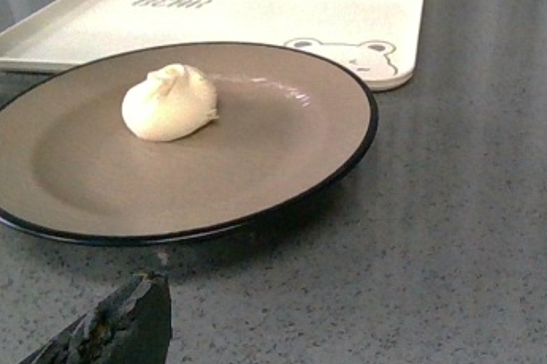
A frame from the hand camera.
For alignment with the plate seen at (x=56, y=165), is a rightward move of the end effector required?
No
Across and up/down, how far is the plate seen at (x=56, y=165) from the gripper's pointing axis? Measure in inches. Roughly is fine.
left: 7 and down: 5
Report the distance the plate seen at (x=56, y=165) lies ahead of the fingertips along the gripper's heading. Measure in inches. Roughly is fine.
9
